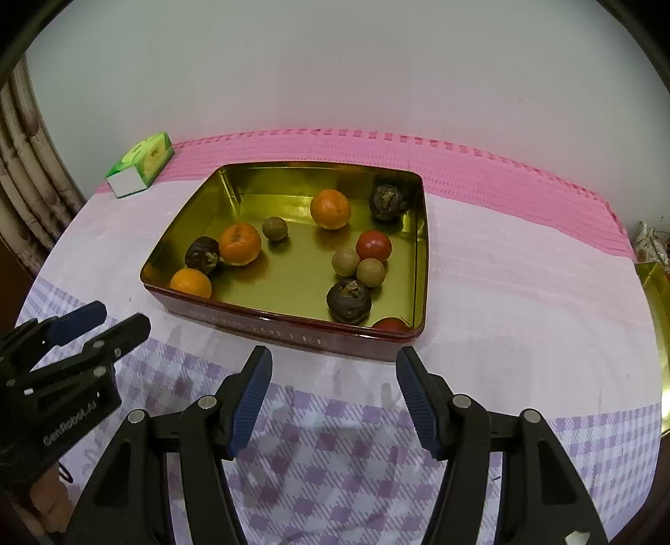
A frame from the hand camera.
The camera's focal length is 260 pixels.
Query: Depth reading at the spot at 408,113?
Result: 339 mm
Query: Verify: the spot at 262,371 has smaller depth from the camera than the spot at 456,219.
Result: Yes
Query: In terms of distance from the camera, by what margin does the spot at 427,329 exceed the spot at 343,409?
Result: 29 mm
Query: Report the depth value at the spot at 476,367.
Result: 177 mm
